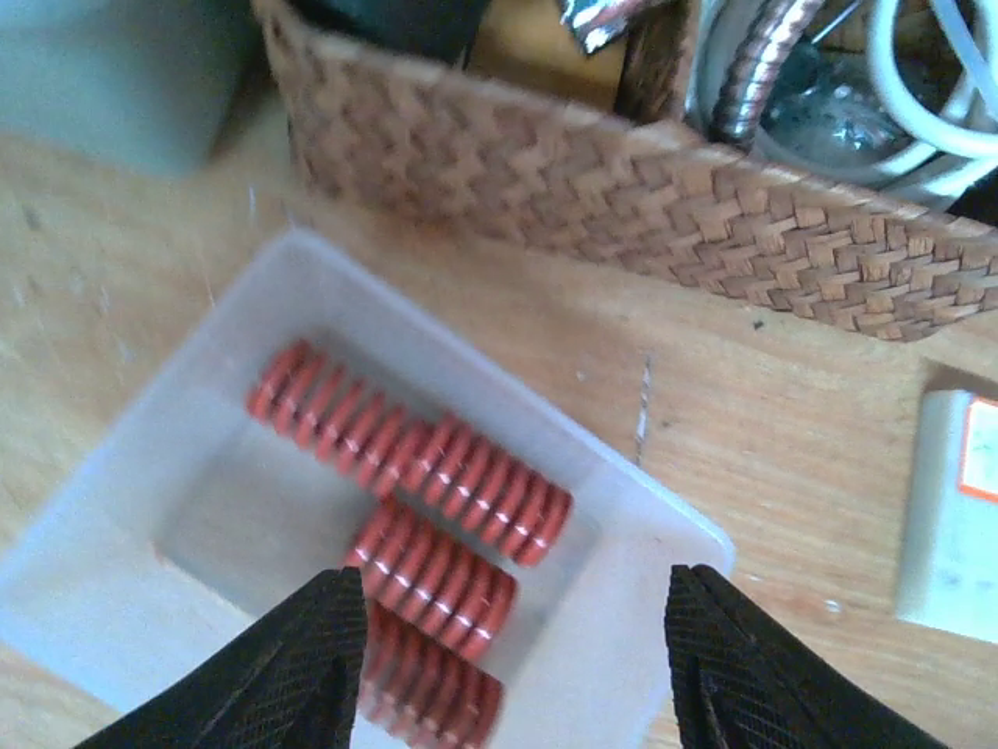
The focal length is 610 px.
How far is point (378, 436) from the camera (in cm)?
18.7
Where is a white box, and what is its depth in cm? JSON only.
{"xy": [195, 518], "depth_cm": 19.9}
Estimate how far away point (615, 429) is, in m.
0.235
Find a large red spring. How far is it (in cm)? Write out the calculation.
Location: (417, 570)
Endpoints: (359, 532), (501, 628)
Size in the image = √((501 − 359)² + (628 − 532)²) = 171 px
True size ≈ 5.2 cm
Distance = focal length × true size / size in the image = 610 × 5.2 / 171 = 18.5 cm
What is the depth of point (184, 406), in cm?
15.1
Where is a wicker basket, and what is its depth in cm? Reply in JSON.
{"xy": [403, 133], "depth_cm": 16.8}
